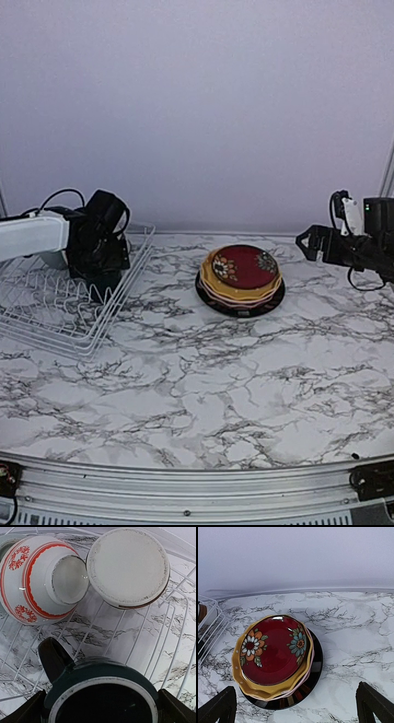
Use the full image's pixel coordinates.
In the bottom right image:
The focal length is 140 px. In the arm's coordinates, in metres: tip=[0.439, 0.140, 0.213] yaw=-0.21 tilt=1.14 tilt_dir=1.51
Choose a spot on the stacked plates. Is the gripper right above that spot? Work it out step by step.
Stacked plates: at (272, 649)
Going straight down, the gripper lands at: (326, 706)
Offset right in the picture: about -0.094 m
Offset up in the picture: about 0.119 m
Picture right, in the arm's axes = (cos(yaw), sin(yaw)) = (cos(-0.21), sin(-0.21)) = (0.978, -0.208)
Picture up, in the arm's axes = (-sin(yaw), cos(yaw)) = (0.208, 0.978)
Move = offset right * picture right + offset up * picture up = -0.094 * (0.978, -0.208) + 0.119 * (0.208, 0.978) = (-0.067, 0.136) m
Goal = tip + move = (0.439, 0.140) + (-0.067, 0.136) = (0.372, 0.276) m
Length of the move = sqrt((-0.067)^2 + 0.136^2) = 0.152 m
Lined up (within 0.02 m)? 0.152 >= 0.02, so no
